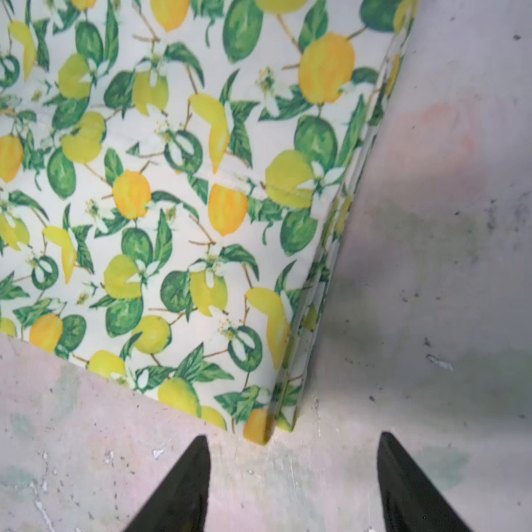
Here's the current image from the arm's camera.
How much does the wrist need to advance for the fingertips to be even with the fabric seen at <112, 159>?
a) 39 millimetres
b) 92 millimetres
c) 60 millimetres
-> b) 92 millimetres
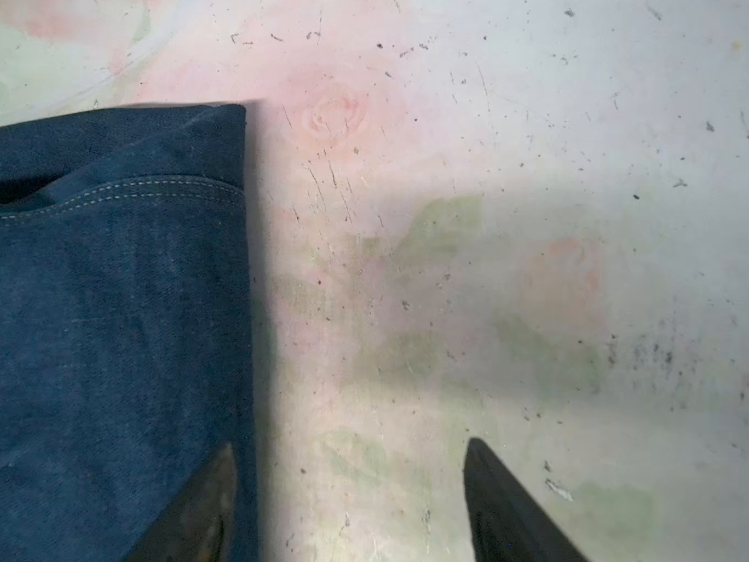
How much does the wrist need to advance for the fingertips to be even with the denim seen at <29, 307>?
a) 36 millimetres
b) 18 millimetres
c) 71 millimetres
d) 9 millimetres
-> c) 71 millimetres
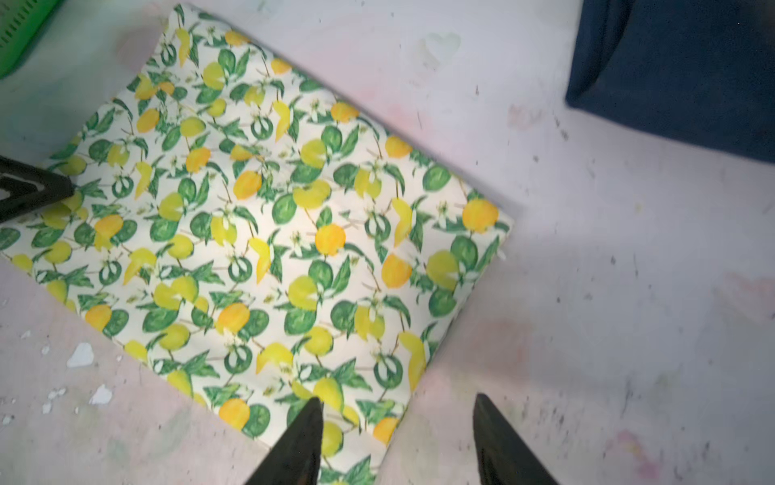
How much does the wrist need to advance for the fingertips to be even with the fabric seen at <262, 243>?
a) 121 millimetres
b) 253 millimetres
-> a) 121 millimetres
